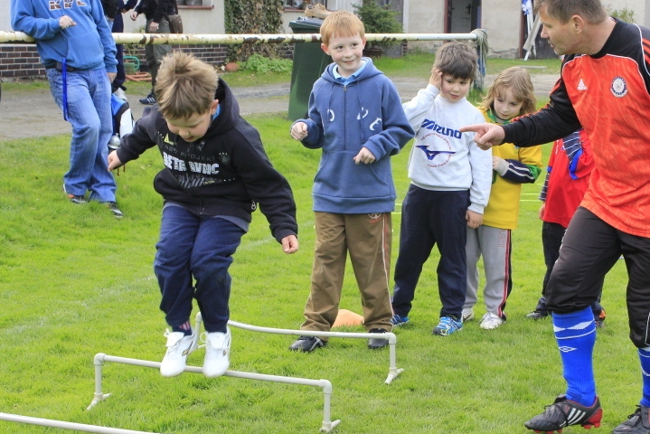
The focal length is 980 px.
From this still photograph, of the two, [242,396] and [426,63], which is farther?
[426,63]

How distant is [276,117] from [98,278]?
647 centimetres

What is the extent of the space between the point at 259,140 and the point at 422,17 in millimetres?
29319

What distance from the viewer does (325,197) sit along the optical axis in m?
5.71

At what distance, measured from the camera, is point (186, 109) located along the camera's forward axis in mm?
4122

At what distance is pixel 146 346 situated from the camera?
5708 mm

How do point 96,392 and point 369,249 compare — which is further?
point 369,249

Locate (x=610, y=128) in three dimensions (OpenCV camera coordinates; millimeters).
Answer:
(1252, -386, 4245)

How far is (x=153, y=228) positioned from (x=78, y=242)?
865 millimetres

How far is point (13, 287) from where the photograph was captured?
702 cm

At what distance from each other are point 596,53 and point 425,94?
187cm

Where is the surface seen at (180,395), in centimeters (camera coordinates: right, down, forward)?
(-72, 89, 497)

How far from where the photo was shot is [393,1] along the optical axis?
2902cm

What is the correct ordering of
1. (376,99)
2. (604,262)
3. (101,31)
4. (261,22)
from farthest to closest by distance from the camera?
1. (261,22)
2. (101,31)
3. (376,99)
4. (604,262)

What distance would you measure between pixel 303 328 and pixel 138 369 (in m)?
1.05

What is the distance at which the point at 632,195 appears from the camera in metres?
4.27

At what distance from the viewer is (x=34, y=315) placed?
6.38 m

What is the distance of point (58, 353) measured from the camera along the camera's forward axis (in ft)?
18.4

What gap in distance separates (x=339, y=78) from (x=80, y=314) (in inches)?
91.4

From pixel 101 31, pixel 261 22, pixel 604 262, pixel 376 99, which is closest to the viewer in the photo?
pixel 604 262

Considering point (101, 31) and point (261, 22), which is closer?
point (101, 31)

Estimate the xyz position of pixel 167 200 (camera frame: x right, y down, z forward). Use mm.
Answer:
(-743, -80, 4682)

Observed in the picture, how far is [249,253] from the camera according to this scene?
8.26 metres
